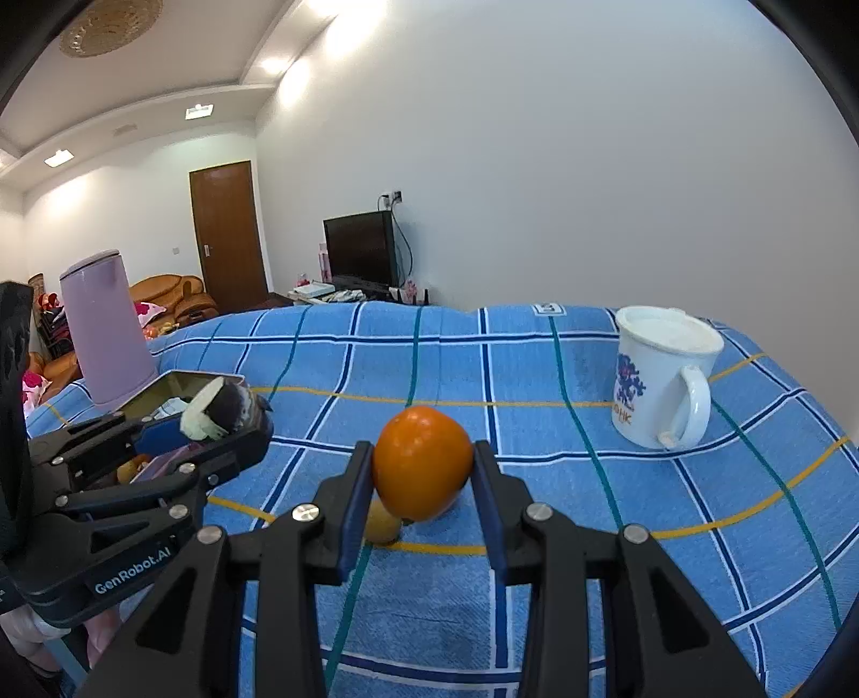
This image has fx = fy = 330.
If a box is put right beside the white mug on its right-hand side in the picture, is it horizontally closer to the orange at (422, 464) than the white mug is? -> No
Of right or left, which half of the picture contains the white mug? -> Right
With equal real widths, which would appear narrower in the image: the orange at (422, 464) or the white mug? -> The white mug
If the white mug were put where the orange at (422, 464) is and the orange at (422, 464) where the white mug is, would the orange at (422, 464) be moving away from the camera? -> Yes
